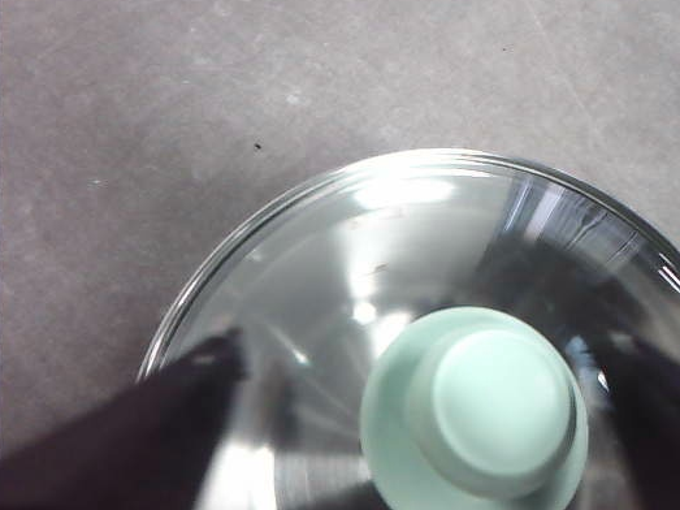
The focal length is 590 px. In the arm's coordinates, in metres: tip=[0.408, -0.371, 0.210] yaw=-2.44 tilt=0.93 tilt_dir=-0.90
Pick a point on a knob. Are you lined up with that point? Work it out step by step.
Knob: at (473, 414)
Where the gripper would land, going straight down: (424, 341)
Offset right in the picture ≈ 0.008 m
Offset up in the picture ≈ -0.016 m
Picture right, in the arm's axes = (cos(yaw), sin(yaw)) = (cos(-2.44), sin(-2.44)) = (-0.764, -0.645)
Picture up, in the arm's axes = (-sin(yaw), cos(yaw)) = (0.645, -0.764)
Move = offset right * picture right + offset up * picture up = 0.008 * (-0.764, -0.645) + (-0.016) * (0.645, -0.764) = (-0.016, 0.007) m
Goal = tip + move = (0.408, -0.371) + (-0.016, 0.007) = (0.392, -0.364) m
Distance to move = sqrt((-0.016)^2 + 0.007^2) = 0.017 m
Lined up (within 0.02 m)? 0.017 < 0.02, so yes
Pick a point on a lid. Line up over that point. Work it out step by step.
Lid: at (384, 238)
Where the gripper would land, going straight down: (424, 341)
Offset right in the picture ≈ -0.010 m
Offset up in the picture ≈ 0.037 m
Picture right, in the arm's axes = (cos(yaw), sin(yaw)) = (cos(-2.44), sin(-2.44)) = (-0.764, -0.645)
Picture up, in the arm's axes = (-sin(yaw), cos(yaw)) = (0.645, -0.764)
Move = offset right * picture right + offset up * picture up = -0.010 * (-0.764, -0.645) + 0.037 * (0.645, -0.764) = (0.032, -0.022) m
Goal = tip + move = (0.408, -0.371) + (0.032, -0.022) = (0.440, -0.393) m
Distance to move = sqrt(0.032^2 + (-0.022)^2) = 0.039 m
Lined up before the move (within 0.02 m)? 0.039 >= 0.02, so no
